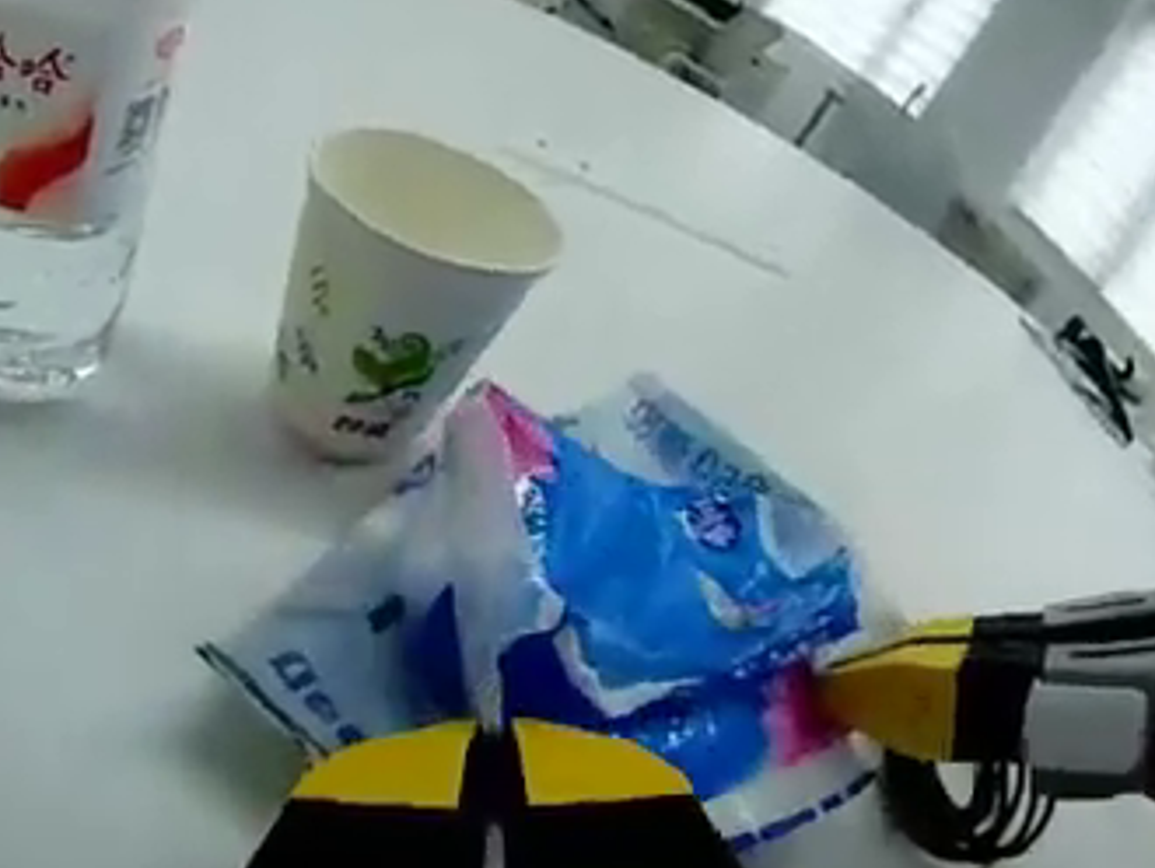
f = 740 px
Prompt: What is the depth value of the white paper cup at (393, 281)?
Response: Roughly 17.2 cm.

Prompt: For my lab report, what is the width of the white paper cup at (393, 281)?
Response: I'd say 5.7 cm.

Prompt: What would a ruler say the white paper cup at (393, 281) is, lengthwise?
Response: It's about 9.2 cm long.

